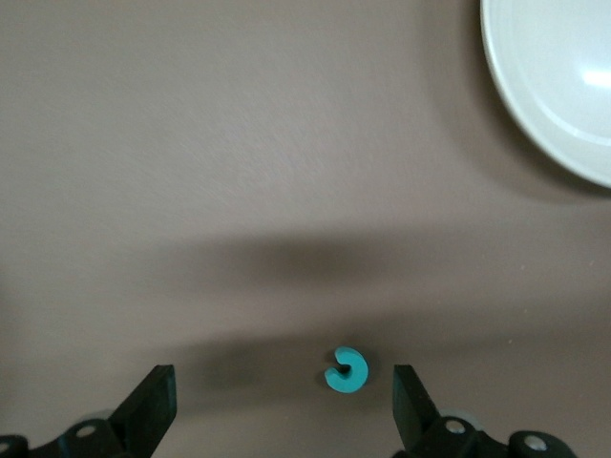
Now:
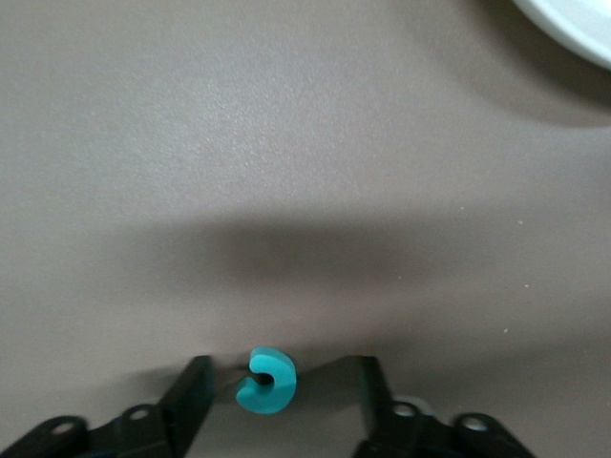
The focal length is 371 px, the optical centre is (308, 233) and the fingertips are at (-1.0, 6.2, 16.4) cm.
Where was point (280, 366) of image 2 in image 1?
[356, 359]
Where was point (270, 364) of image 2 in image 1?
[350, 358]
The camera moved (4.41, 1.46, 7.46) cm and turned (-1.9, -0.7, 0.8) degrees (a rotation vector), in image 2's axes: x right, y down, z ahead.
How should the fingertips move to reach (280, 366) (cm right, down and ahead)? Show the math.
Match in image 1: (356, 359)
Lens distortion: small
Corrected for the turn = (356, 359) rotated by (1.9, 0.7, -0.8) degrees = (362, 345)
Disparity in x = 362 − 280 = 82 px
Pixels from centre = 362 − 308 = 54 px
Depth = (focal length × move right − pixels from centre × move ahead) ÷ disparity = (371 × 4.41 − 54 × 7.46) ÷ 82 = (1636.11 − 402.84) ÷ 82 = 1233.27 ÷ 82 = 15.0 cm
Right of the camera = (x − centre x) × depth ÷ focal length = (280 − 308) × 15.0 ÷ 371 = -1.1 cm
Down from the camera = (y − centre y) × depth ÷ focal length = (366 − 233) × 15.0 ÷ 371 = 5.4 cm
From the fingertips = (right, down, depth) − fingertips = (-1.1, 5.4, 15.0) − (-1.0, 6.2, 16.4) = (-0.1, -0.8, -1.4) cm
Would the fingertips close on that exact spot? yes
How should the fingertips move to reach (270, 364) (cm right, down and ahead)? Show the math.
Match in image 1: (350, 358)
Lens distortion: small
Corrected for the turn = (350, 358) rotated by (1.9, 0.7, -0.8) degrees = (356, 344)
Disparity in x = 356 − 270 = 86 px
Pixels from centre = 356 − 308 = 48 px
Depth = (focal length × move right − pixels from centre × move ahead) ÷ disparity = (371 × 4.41 − 48 × 7.46) ÷ 86 = (1636.11 − 358.08) ÷ 86 = 1278.03 ÷ 86 = 14.9 cm
Right of the camera = (x − centre x) × depth ÷ focal length = (270 − 308) × 14.9 ÷ 371 = -1.5 cm
Down from the camera = (y − centre y) × depth ÷ focal length = (364 − 233) × 14.9 ÷ 371 = 5.3 cm
From the fingertips = (right, down, depth) − fingertips = (-1.5, 5.3, 14.9) − (-1.0, 6.2, 16.4) = (-0.5, -0.9, -1.5) cm
Would the fingertips close on that exact spot? maybe
